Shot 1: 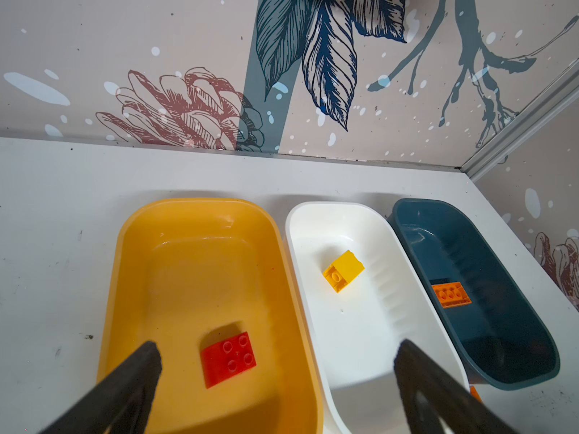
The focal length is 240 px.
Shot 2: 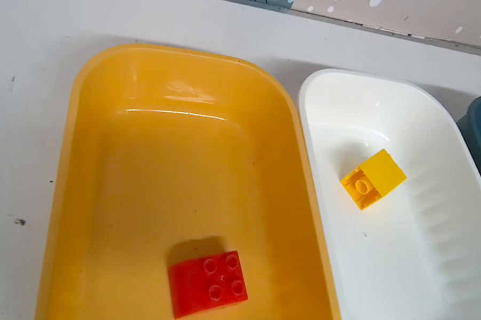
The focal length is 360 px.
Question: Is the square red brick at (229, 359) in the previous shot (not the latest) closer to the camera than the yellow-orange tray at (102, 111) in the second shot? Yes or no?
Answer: yes

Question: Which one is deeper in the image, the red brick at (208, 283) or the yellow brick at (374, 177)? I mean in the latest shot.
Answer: the yellow brick

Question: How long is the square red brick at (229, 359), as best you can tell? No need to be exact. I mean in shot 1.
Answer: around 5 centimeters

